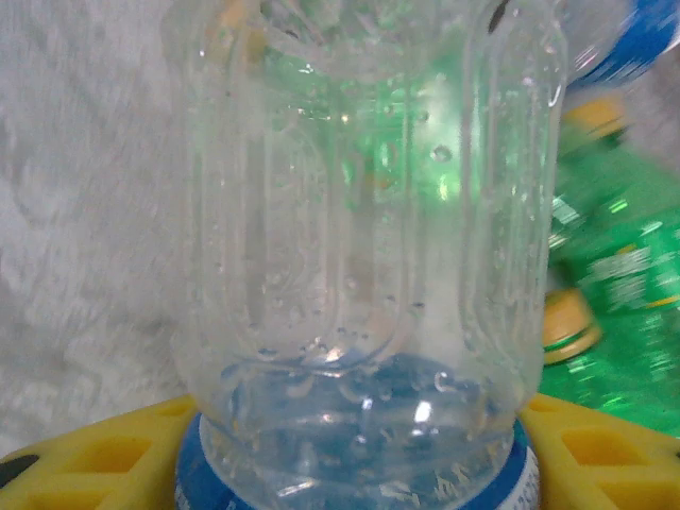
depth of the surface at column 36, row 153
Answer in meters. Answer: Measured from the camera, the surface at column 36, row 153 is 0.135 meters away.
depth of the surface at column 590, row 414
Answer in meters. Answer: Measured from the camera, the surface at column 590, row 414 is 0.074 meters away.
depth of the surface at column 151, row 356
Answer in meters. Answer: Measured from the camera, the surface at column 151, row 356 is 0.136 meters away.
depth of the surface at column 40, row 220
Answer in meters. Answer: Measured from the camera, the surface at column 40, row 220 is 0.132 meters away.
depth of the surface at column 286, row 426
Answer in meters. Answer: Measured from the camera, the surface at column 286, row 426 is 0.063 meters away.
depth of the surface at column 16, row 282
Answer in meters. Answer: Measured from the camera, the surface at column 16, row 282 is 0.127 meters away.
